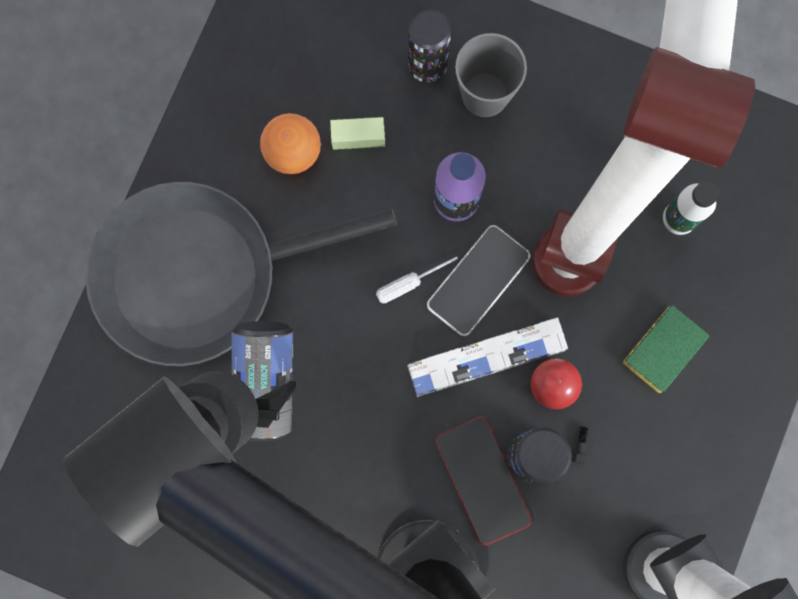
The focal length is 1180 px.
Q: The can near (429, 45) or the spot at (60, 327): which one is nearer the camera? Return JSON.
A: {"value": "can near (429, 45)"}
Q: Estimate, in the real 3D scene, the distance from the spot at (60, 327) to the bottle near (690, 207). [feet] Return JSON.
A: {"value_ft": 4.8}
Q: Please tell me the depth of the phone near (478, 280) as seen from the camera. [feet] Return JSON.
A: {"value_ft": 5.1}
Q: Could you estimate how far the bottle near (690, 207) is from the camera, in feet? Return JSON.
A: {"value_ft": 4.8}
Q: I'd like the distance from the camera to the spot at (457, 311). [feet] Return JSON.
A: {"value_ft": 5.1}
